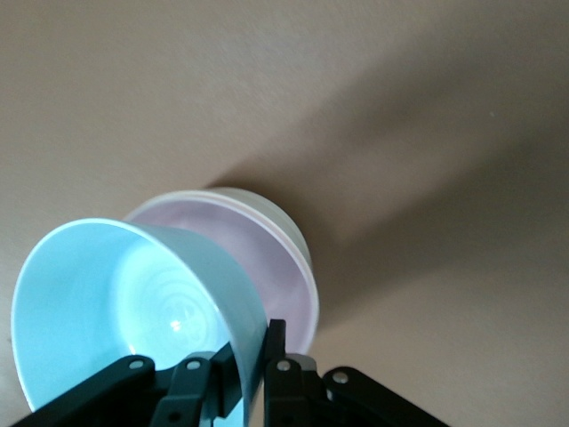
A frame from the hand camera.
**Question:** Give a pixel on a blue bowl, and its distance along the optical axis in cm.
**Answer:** (133,302), 18 cm

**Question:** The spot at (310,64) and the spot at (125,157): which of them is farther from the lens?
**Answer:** spot at (125,157)

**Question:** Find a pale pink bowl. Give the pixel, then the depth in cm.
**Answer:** (271,262), 21 cm

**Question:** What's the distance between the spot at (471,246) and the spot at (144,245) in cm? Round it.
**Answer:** 18

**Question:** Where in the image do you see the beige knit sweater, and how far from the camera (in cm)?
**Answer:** no beige knit sweater visible

